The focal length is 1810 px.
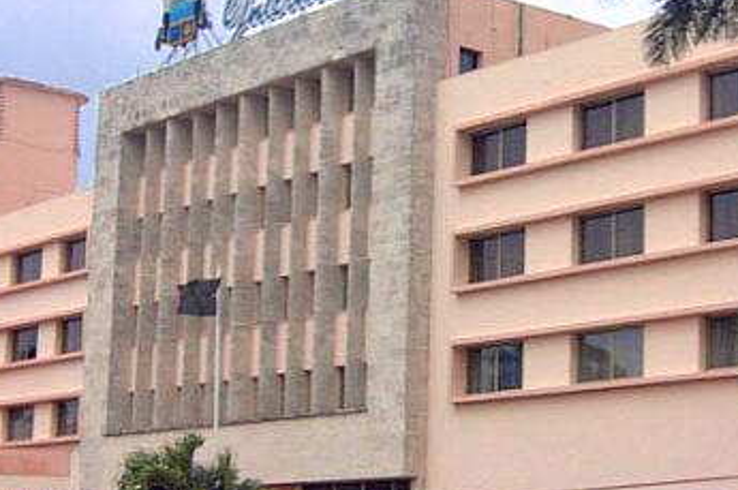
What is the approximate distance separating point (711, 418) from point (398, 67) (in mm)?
16453

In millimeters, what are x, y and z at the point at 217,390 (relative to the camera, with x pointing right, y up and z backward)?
(-4474, -4292, -53615)

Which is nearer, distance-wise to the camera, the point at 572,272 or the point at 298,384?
the point at 572,272

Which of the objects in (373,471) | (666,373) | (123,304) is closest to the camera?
(666,373)

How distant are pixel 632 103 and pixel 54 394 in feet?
107

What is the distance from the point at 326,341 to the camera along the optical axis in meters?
57.2

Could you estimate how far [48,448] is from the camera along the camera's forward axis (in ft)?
240

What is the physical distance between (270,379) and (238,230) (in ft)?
18.1

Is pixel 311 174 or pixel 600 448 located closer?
pixel 600 448

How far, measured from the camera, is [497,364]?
52.0 metres

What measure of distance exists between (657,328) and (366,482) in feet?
41.7

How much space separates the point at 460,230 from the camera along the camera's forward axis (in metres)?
53.3

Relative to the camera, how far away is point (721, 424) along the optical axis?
145 ft

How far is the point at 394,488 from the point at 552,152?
1145 cm

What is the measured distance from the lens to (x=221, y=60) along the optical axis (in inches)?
2519

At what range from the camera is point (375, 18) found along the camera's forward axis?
56.6 m

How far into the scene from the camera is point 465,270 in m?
53.6

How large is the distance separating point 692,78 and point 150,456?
55.5 feet

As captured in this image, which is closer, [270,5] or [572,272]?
[572,272]

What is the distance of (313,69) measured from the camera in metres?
59.3

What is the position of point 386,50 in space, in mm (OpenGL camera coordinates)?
(532, 5990, -55966)

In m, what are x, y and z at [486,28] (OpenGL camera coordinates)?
(3.69, 6.78, -56.92)

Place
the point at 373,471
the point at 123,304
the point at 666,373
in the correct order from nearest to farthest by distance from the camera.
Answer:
the point at 666,373 → the point at 373,471 → the point at 123,304
